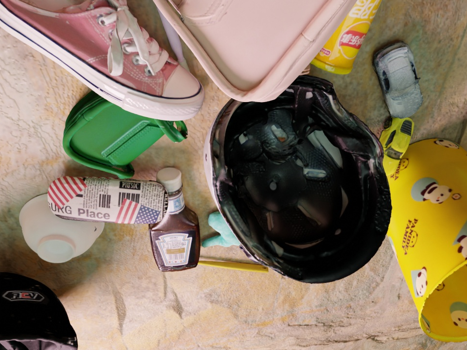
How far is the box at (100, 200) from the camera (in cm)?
63.2
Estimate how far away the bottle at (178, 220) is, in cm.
71.1
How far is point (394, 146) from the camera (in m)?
0.687
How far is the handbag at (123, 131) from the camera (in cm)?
57.5
